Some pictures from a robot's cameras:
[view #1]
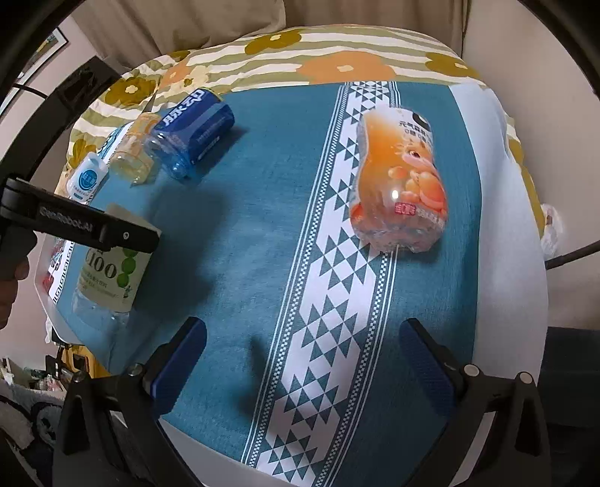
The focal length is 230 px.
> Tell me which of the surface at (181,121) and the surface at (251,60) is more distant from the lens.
The surface at (251,60).
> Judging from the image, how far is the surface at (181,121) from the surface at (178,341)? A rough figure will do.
189mm.
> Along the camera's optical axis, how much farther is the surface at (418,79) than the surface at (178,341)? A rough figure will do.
355mm.
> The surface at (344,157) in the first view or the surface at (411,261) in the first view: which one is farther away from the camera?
The surface at (344,157) in the first view.
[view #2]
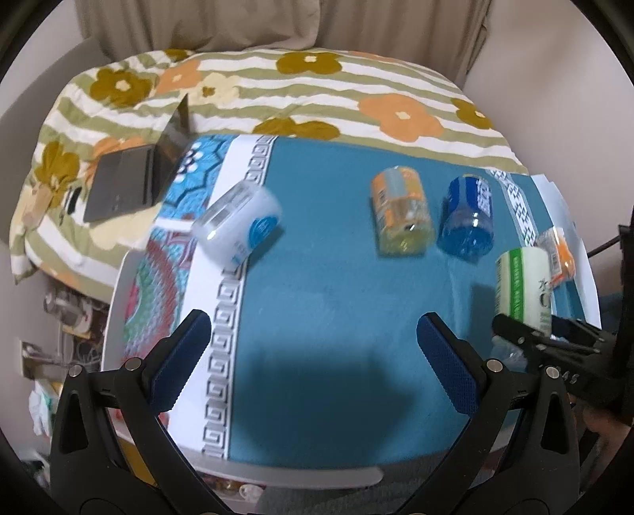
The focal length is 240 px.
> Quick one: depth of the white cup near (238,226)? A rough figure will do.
202mm.
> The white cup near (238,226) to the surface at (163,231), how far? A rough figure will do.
124mm.
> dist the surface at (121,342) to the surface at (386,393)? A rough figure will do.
273mm.
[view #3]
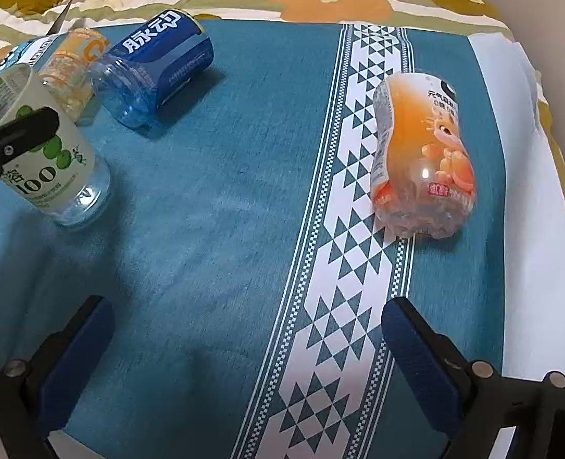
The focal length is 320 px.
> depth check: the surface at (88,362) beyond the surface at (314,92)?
No.
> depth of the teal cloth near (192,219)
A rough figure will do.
196mm.
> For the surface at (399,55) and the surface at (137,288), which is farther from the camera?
The surface at (399,55).
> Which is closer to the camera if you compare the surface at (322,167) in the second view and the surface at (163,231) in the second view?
The surface at (163,231) in the second view.
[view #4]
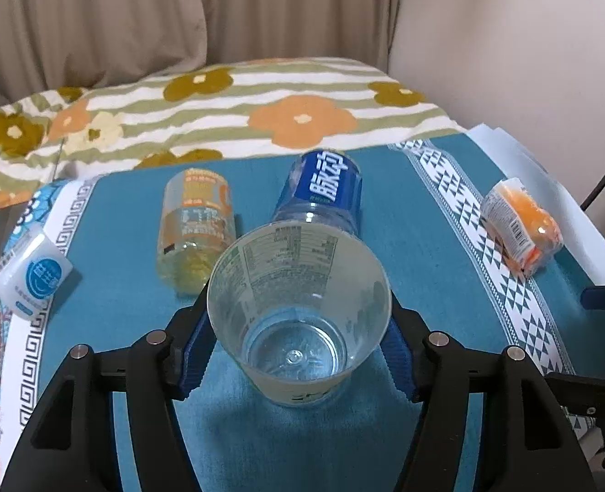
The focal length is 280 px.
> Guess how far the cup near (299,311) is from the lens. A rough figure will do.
147mm.
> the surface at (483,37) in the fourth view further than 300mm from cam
Yes.
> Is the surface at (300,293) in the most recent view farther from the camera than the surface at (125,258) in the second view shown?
No.
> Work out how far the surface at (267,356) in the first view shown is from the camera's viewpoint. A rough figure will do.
145mm.
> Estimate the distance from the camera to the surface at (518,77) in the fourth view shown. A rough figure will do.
542mm.
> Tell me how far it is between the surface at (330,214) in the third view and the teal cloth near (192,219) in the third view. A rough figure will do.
85mm.
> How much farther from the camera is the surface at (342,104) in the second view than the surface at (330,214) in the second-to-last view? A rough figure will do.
487mm.
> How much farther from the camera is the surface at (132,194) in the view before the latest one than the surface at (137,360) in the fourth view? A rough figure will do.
139mm.
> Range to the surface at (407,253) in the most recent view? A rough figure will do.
233mm.
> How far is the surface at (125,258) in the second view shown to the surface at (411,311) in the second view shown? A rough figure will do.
301mm.
